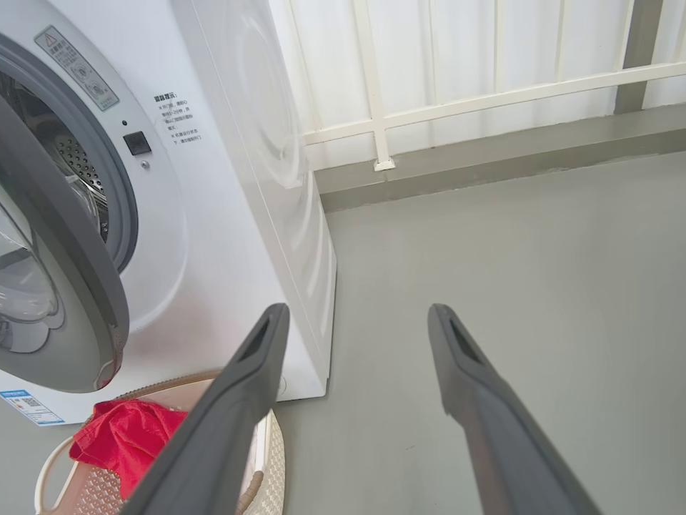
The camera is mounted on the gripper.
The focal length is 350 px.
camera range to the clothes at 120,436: 45 centimeters
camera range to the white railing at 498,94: 131 centimeters
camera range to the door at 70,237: 28 centimeters
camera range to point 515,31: 124 centimeters
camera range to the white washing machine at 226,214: 43 centimeters
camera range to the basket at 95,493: 49 centimeters
